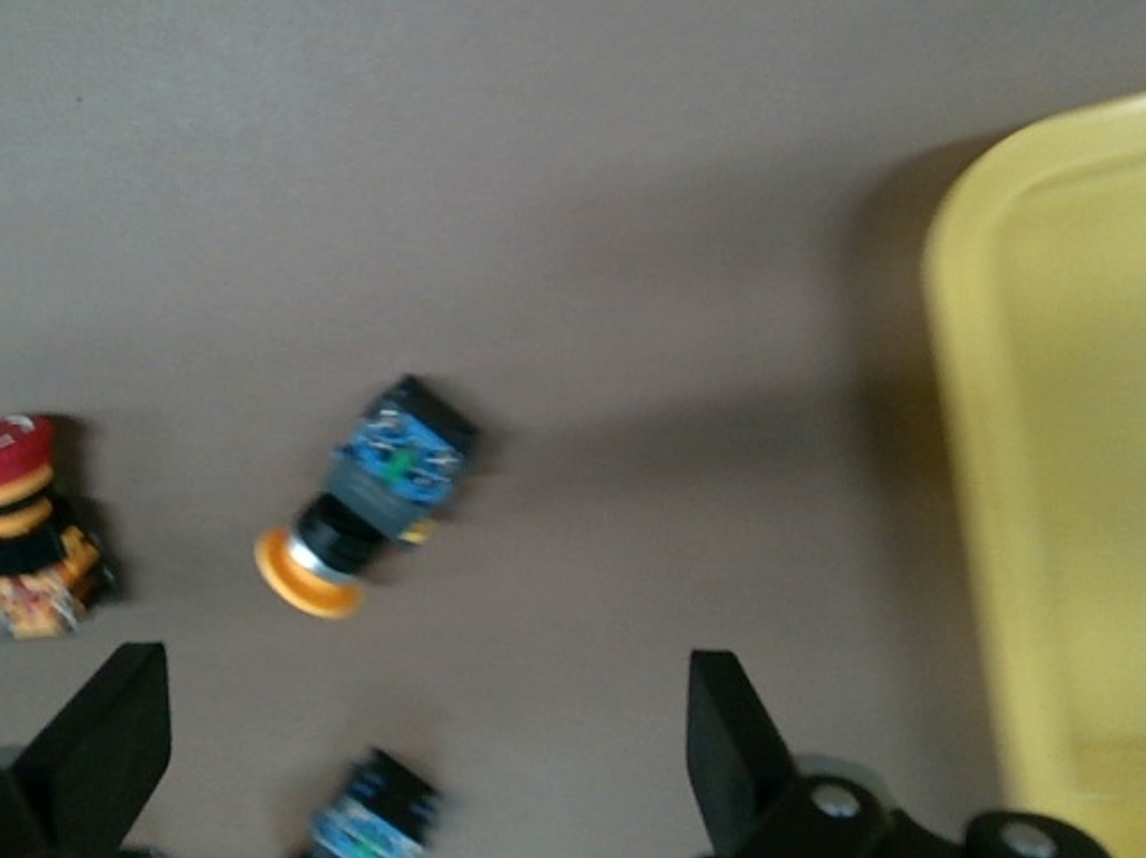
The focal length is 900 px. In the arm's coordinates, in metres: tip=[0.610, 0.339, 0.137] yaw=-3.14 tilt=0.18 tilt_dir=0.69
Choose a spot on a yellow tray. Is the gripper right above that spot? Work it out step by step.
Yellow tray: pixel (1077, 247)
Going straight down, the gripper lands at: (522, 421)
Error right in the image ≈ 0.168 m
Error up in the image ≈ 0.062 m
Image right, in the arm's axes = (cos(yaw), sin(yaw)) = (cos(-3.14), sin(-3.14)) = (-1.000, -0.002)
Image up, in the arm's axes = (-sin(yaw), cos(yaw)) = (0.002, -1.000)
Move = error right × image right + error up × image up = 0.168 × (-1.000, -0.002) + 0.062 × (0.002, -1.000) = (-0.168, -0.062) m
Target = tip + move = (0.610, 0.339) + (-0.168, -0.062) = (0.442, 0.277) m
Length of the move = √((-0.168)² + (-0.062)²) = 0.179 m
Lined up (within 0.02 m)? 0.179 ≥ 0.02, so no
